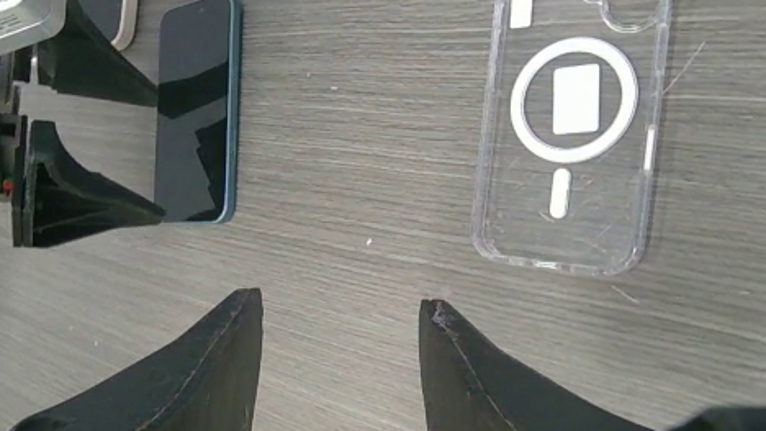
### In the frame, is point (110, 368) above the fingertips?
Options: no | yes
no

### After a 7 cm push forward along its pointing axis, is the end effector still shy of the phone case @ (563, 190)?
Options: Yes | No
Yes

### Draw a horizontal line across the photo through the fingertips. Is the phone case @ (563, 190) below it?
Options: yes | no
no

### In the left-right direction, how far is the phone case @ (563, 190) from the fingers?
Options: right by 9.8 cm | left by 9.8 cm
right by 9.8 cm

